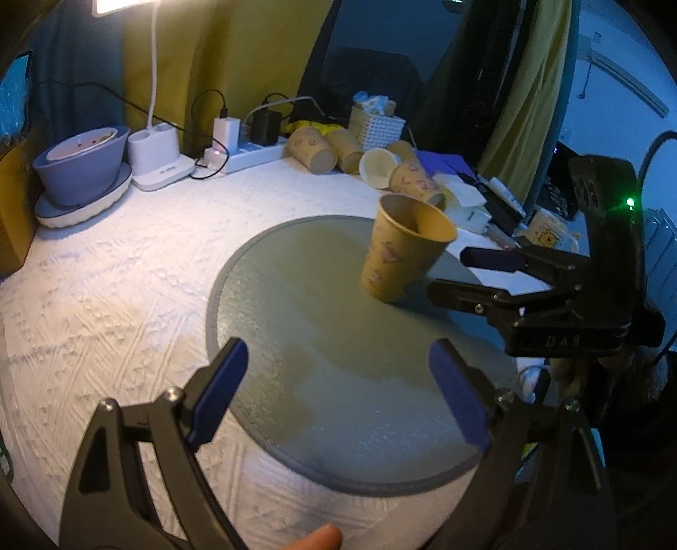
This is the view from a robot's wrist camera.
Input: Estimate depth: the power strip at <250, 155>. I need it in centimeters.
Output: 39.5 centimeters
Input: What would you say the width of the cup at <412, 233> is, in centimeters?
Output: 5.9 centimeters
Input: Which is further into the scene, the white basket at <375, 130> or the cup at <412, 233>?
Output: The white basket
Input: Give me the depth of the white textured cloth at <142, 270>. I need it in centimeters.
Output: 19.8 centimeters
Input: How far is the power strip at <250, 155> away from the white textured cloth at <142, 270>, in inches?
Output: 11.2 inches
